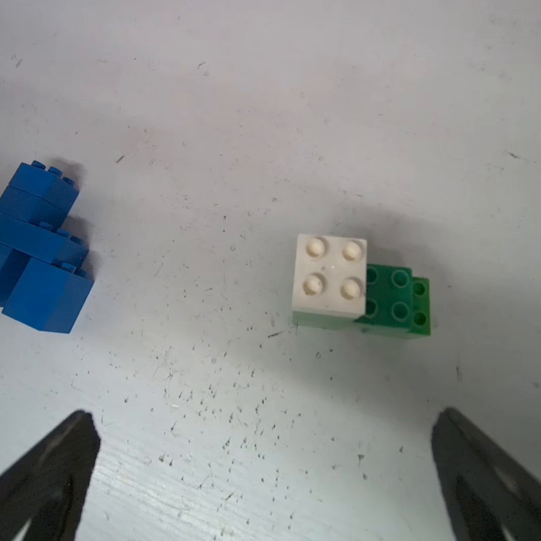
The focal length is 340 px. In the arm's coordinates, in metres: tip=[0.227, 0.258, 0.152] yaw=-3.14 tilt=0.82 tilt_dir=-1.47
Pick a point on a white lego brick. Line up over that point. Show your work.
White lego brick: pixel (330, 259)
Spot straight below the gripper: (290, 393)
Gap right in the image: about 0.023 m
Gap up in the image: about 0.058 m
Image right, in the arm's axes = (cos(yaw), sin(yaw)) = (cos(-3.14), sin(-3.14)) = (-1.000, -0.002)
Image up, in the arm's axes = (-sin(yaw), cos(yaw)) = (0.002, -1.000)
Move = gap right * image right + gap up * image up = 0.023 * (-1.000, -0.002) + 0.058 * (0.002, -1.000) = (-0.023, -0.058) m
New position = tip + move = (0.227, 0.258) + (-0.023, -0.058) = (0.204, 0.200) m
Distance to move = sqrt((-0.023)^2 + (-0.058)^2) = 0.062 m
Lined up already (within 0.02 m)? 0.062 >= 0.02, so no
